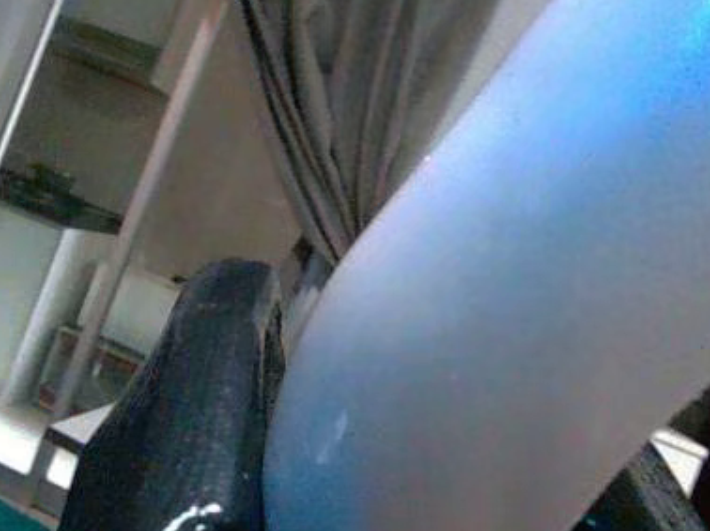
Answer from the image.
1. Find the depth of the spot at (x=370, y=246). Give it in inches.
Approximately 2.6in.
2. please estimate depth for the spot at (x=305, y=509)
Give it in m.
Approximately 0.060m.
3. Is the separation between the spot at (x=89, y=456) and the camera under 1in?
Nope.
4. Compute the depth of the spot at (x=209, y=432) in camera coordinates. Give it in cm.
Approximately 5.9cm.
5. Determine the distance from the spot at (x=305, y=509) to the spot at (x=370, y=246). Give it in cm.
Approximately 2.2cm.
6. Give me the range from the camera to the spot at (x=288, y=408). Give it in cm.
Approximately 6.3cm.
